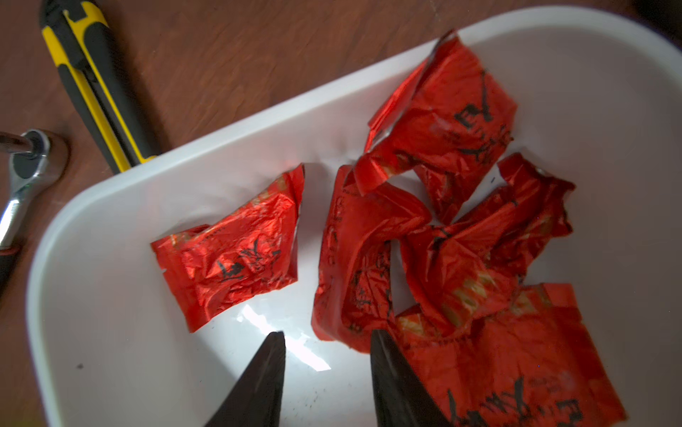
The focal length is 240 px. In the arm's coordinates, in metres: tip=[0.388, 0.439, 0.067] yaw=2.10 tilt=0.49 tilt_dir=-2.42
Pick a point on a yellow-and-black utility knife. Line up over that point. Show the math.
Yellow-and-black utility knife: at (76, 33)
Going straight down, the gripper lands at: (333, 340)
Error right in the image ≈ -0.166 m
Error up in the image ≈ 0.155 m
Image right, in the arm's axes = (cos(yaw), sin(yaw)) = (cos(2.10), sin(2.10)) = (-0.505, 0.863)
Image up, in the arm's axes = (-sin(yaw), cos(yaw)) = (-0.863, -0.505)
Move = error right · image right + error up · image up = -0.166 · (-0.505, 0.863) + 0.155 · (-0.863, -0.505) = (-0.050, -0.222) m
Target = tip + move = (0.388, 0.439) + (-0.050, -0.222) = (0.338, 0.217) m
Distance to move = √((-0.050)² + (-0.222)²) = 0.228 m
Already lined up (within 0.02 m)? 0.228 ≥ 0.02, so no
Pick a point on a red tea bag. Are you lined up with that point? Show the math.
Red tea bag: at (467, 261)
Going straight down, the gripper lands at: (333, 340)
Error right in the image ≈ 0.064 m
Error up in the image ≈ 0.028 m
Image right, in the arm's axes = (cos(yaw), sin(yaw)) = (cos(2.10), sin(2.10)) = (-0.505, 0.863)
Image up, in the arm's axes = (-sin(yaw), cos(yaw)) = (-0.863, -0.505)
Move = error right · image right + error up · image up = 0.064 · (-0.505, 0.863) + 0.028 · (-0.863, -0.505) = (-0.056, 0.041) m
Target = tip + move = (0.388, 0.439) + (-0.056, 0.041) = (0.332, 0.480) m
Distance to move = √((-0.056)² + 0.041²) = 0.069 m
Lined up (within 0.02 m)? 0.069 ≥ 0.02, so no
